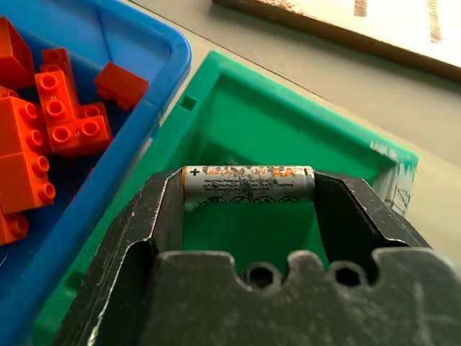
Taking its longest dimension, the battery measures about 5 cm.
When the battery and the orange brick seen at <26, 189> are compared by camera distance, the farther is the orange brick.
